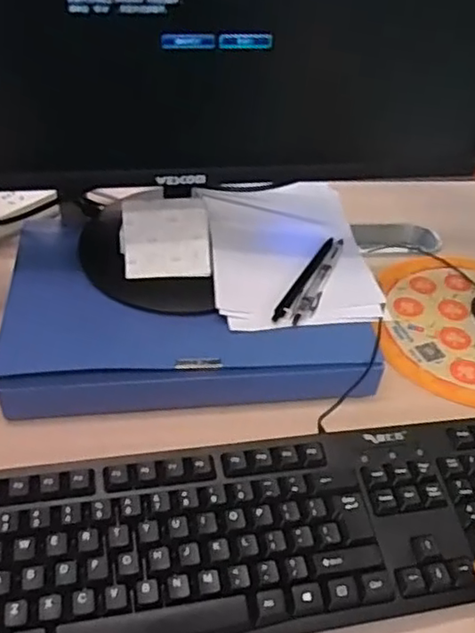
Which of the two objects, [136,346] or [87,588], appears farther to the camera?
[136,346]

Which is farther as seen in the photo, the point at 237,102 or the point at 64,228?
the point at 237,102

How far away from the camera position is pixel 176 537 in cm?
38.6

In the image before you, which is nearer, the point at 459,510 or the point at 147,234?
the point at 459,510

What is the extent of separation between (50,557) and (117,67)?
2.248 feet

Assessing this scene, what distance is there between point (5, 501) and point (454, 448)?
325 millimetres

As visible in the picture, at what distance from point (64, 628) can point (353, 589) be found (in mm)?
179

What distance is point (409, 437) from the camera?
0.465 meters

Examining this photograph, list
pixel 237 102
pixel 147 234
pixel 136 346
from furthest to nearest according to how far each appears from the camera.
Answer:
pixel 237 102
pixel 147 234
pixel 136 346

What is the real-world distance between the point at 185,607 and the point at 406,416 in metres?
0.252

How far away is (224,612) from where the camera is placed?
0.362m

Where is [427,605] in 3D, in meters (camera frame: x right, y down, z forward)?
(0.125, 0.190, 0.384)

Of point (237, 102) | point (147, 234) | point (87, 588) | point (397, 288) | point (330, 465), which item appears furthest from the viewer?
point (237, 102)

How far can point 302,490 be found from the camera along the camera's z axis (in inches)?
16.52

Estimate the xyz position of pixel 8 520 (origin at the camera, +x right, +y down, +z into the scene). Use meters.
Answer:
(-0.145, 0.129, 0.380)

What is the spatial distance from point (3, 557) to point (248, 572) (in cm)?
15.1

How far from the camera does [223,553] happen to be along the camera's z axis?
38.2 centimetres

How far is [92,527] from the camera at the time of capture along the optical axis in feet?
1.258

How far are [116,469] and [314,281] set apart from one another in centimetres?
26.2

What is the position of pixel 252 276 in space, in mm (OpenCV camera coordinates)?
(14, -36, 568)

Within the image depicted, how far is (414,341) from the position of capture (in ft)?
1.946

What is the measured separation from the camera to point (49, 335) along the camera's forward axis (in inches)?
19.93

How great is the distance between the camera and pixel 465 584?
38.9 cm
